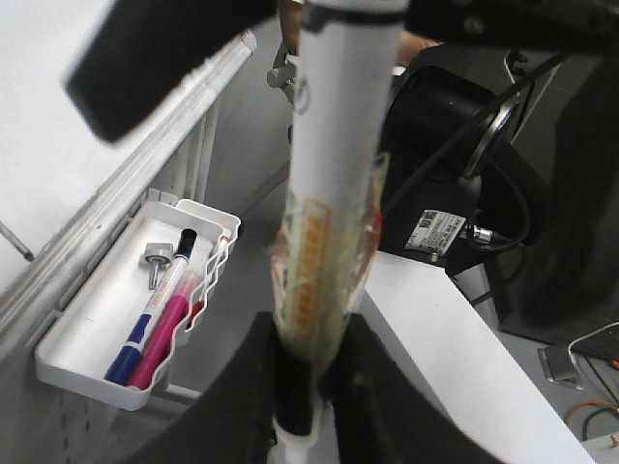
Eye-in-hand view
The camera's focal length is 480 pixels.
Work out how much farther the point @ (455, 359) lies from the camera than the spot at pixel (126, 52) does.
0.318 m
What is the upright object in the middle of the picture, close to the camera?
It is a white, tube-like object with a blurry orange and cream pattern and a dark lower part.
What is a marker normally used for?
Writing or drawing.
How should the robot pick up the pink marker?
Grip it gently around the barrel.
